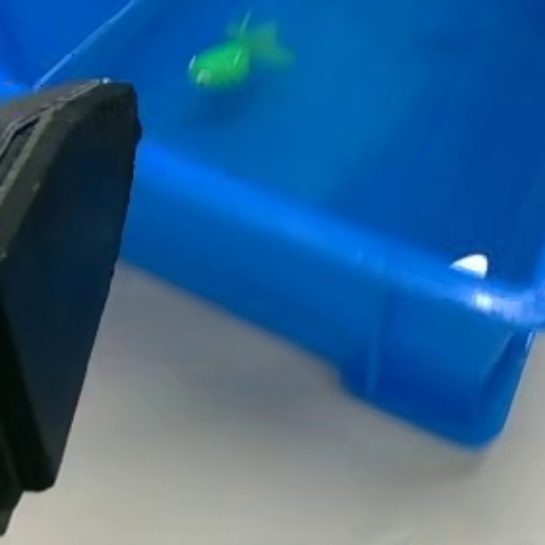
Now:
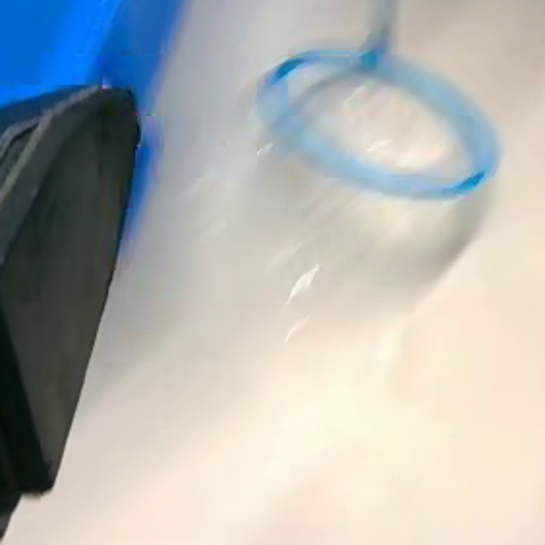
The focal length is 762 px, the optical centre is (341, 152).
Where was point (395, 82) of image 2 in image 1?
out of view
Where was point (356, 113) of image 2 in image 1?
out of view
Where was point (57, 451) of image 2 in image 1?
on the gripper
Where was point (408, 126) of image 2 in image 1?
out of view
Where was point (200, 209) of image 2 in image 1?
out of view
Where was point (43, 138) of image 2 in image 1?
on the gripper
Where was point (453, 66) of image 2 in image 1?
out of view
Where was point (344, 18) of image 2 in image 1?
out of view
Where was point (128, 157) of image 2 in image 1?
on the gripper
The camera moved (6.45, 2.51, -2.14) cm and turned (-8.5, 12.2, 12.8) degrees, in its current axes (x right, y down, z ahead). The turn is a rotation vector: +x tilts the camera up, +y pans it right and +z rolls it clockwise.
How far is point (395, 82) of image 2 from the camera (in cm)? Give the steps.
Match in image 1: out of view, so can't triangulate
Estimated depth ≈ 24.8 cm
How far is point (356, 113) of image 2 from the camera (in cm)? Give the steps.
Match in image 1: out of view, so can't triangulate
Estimated depth ≈ 24.1 cm
